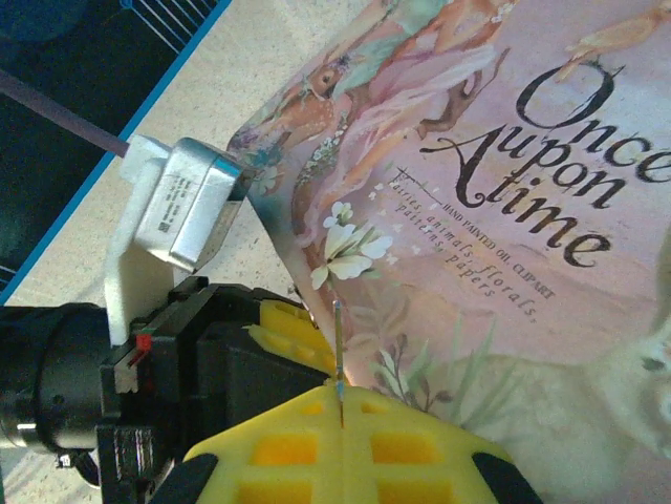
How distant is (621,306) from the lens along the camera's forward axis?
0.094 metres

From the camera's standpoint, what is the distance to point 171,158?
5.25 inches

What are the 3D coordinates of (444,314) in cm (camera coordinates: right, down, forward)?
(3.1, 1.7, 11.7)

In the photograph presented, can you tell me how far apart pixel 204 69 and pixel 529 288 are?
1.850 ft

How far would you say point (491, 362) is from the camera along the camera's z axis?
0.343 ft

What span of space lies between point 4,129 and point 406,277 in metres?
0.674

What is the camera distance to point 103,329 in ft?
0.519

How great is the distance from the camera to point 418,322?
12.0cm

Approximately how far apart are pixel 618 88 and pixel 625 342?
7.6 cm

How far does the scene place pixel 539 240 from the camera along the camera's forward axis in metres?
0.112

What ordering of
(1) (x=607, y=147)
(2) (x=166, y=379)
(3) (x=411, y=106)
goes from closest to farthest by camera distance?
(1) (x=607, y=147) < (2) (x=166, y=379) < (3) (x=411, y=106)

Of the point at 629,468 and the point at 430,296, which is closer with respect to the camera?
the point at 629,468

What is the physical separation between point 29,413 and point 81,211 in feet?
1.639

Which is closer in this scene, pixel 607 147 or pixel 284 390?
pixel 607 147

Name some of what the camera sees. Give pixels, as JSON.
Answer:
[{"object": "key", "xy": [339, 336]}]

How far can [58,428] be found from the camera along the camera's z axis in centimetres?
14.7

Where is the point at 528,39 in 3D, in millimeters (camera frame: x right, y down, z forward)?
(69, -78, 146)

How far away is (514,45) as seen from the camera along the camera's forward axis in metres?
0.148
